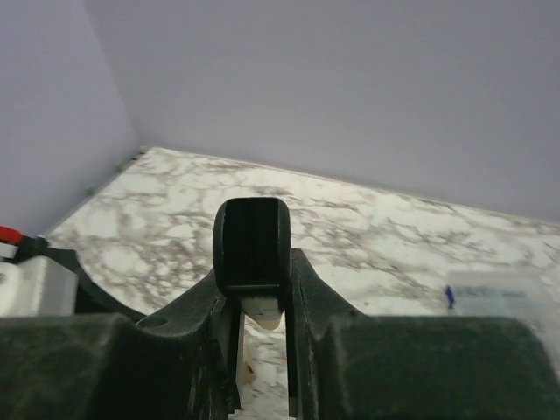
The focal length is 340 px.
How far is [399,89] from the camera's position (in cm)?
60.4

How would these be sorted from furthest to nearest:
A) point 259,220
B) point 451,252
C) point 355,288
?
point 451,252
point 355,288
point 259,220

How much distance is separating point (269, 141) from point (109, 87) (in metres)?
0.426

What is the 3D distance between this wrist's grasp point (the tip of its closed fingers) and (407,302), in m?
0.456

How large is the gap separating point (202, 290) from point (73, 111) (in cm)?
84.3

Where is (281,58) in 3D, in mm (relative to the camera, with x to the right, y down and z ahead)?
(-3, -293, 649)

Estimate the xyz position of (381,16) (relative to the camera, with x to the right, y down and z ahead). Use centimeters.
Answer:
(15.7, -31.0, 53.6)

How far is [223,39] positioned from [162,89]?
0.229 m

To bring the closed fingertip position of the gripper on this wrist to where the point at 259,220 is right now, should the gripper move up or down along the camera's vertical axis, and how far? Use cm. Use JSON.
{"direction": "up", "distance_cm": 1.8}

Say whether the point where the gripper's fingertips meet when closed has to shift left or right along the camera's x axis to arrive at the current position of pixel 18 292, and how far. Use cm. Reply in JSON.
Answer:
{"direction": "left", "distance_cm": 12.2}

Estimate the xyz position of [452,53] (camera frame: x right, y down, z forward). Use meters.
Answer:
(0.267, -0.249, 0.533)

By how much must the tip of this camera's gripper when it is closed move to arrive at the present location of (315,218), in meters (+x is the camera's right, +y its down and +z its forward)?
(0.072, -0.008, 0.543)

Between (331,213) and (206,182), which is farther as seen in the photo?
(206,182)

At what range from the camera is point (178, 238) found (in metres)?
0.673

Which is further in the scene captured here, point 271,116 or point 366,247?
point 271,116

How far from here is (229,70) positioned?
0.710 m

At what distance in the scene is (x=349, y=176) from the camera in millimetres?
769

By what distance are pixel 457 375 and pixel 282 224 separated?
0.058 meters

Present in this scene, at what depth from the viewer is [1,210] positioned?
668 mm

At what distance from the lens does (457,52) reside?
0.530 meters

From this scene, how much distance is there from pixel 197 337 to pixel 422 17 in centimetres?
59.8

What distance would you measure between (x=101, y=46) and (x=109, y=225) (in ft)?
1.401

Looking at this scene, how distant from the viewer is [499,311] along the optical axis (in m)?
0.467

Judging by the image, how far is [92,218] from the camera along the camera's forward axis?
2.406 ft

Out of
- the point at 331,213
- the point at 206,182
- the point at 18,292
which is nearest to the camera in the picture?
the point at 18,292

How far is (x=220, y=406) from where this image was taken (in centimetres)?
9.1

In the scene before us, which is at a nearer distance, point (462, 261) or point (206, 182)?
point (462, 261)
